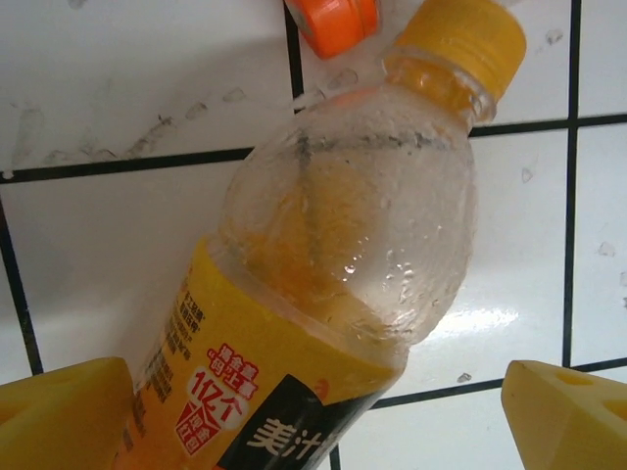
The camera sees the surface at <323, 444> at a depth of 0.086 m.
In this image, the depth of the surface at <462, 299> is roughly 0.147 m.
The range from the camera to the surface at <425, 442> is 0.157 m.
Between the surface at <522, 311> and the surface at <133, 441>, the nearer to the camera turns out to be the surface at <133, 441>.
